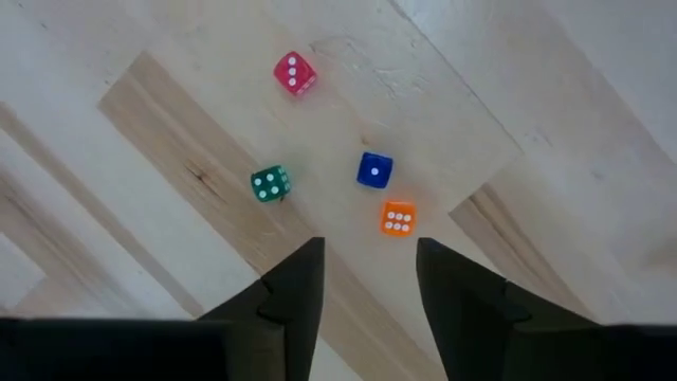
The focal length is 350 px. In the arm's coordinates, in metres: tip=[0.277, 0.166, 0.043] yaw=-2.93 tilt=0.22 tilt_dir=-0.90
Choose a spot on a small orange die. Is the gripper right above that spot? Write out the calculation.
Small orange die: at (398, 218)
Going straight down, the gripper lands at: (372, 211)
Error right in the picture ≈ 0.011 m
Error up in the picture ≈ 0.001 m
Picture right, in the arm's axes = (cos(yaw), sin(yaw)) = (cos(-2.93), sin(-2.93)) = (-0.978, -0.210)
Picture up, in the arm's axes = (-sin(yaw), cos(yaw)) = (0.210, -0.978)
Move = error right × picture right + error up × picture up = 0.011 × (-0.978, -0.210) + 0.001 × (0.210, -0.978) = (-0.011, -0.003) m
New position = tip + move = (0.277, 0.166) + (-0.011, -0.003) = (0.266, 0.163) m
Length of the move = √((-0.011)² + (-0.003)²) = 0.011 m
Lined up (within 0.02 m)? 0.011 < 0.02, so yes
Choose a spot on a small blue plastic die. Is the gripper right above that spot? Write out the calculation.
Small blue plastic die: at (374, 169)
Going straight down, the gripper lands at: (372, 211)
Error right in the picture ≈ 0.000 m
Error up in the picture ≈ 0.021 m
Picture right, in the arm's axes = (cos(yaw), sin(yaw)) = (cos(-2.93), sin(-2.93)) = (-0.978, -0.210)
Picture up, in the arm's axes = (-sin(yaw), cos(yaw)) = (0.210, -0.978)
Move = error right × picture right + error up × picture up = 0.000 × (-0.978, -0.210) + 0.021 × (0.210, -0.978) = (0.004, -0.021) m
New position = tip + move = (0.277, 0.166) + (0.004, -0.021) = (0.281, 0.145) m
Length of the move = √(0.004² + (-0.021)²) = 0.021 m
Lined up (within 0.02 m)? 0.021 ≥ 0.02, so no
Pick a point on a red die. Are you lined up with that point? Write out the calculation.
Red die: at (294, 73)
Going straight down, the gripper lands at: (372, 211)
Error right in the picture ≈ -0.033 m
Error up in the picture ≈ 0.060 m
Picture right, in the arm's axes = (cos(yaw), sin(yaw)) = (cos(-2.93), sin(-2.93)) = (-0.978, -0.210)
Picture up, in the arm's axes = (-sin(yaw), cos(yaw)) = (0.210, -0.978)
Move = error right × picture right + error up × picture up = -0.033 × (-0.978, -0.210) + 0.060 × (0.210, -0.978) = (0.045, -0.052) m
New position = tip + move = (0.277, 0.166) + (0.045, -0.052) = (0.322, 0.114) m
Length of the move = √(0.045² + (-0.052)²) = 0.069 m
Lined up (within 0.02 m)? 0.069 ≥ 0.02, so no
